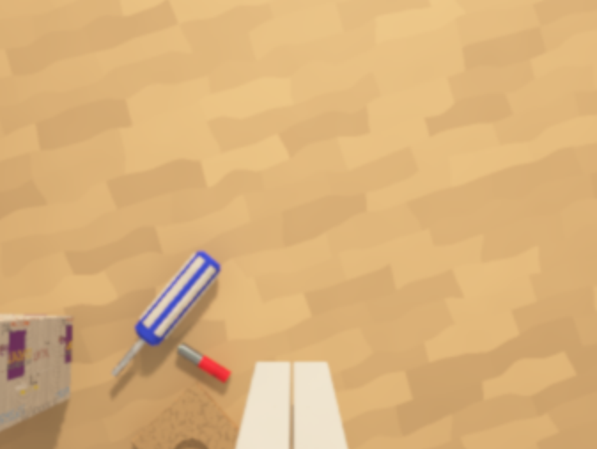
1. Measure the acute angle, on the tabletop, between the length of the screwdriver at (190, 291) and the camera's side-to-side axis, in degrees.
50
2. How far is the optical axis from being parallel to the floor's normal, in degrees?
8
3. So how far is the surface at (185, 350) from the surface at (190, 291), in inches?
2
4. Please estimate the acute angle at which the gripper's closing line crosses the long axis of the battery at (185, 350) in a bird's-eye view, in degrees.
31
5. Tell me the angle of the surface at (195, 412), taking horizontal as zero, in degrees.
0
